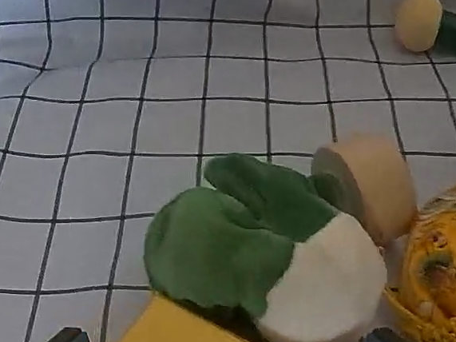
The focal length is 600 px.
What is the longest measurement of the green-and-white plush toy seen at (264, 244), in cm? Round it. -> Roughly 8cm at its longest.
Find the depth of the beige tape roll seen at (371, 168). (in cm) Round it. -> About 23cm from the camera.
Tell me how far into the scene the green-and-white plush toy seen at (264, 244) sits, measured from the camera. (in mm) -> About 197mm.
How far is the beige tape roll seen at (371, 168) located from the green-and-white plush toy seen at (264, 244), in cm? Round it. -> Somewhere around 6cm.
